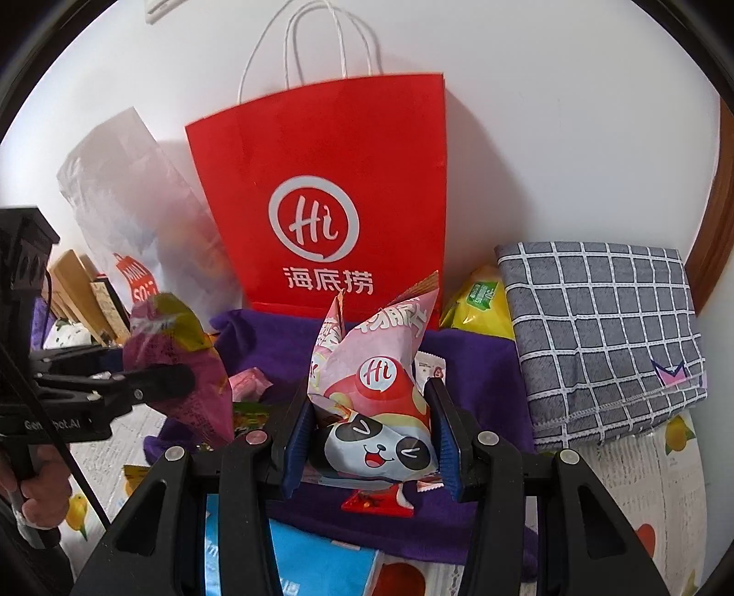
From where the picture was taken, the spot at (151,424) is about 24.6 cm away.
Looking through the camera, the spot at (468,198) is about 29.4 cm away.
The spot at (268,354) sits 32.0 cm from the camera.
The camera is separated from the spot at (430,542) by 15.0 cm.
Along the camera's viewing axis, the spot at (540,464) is 6.4 cm out.
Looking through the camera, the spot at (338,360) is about 11.0 cm away.
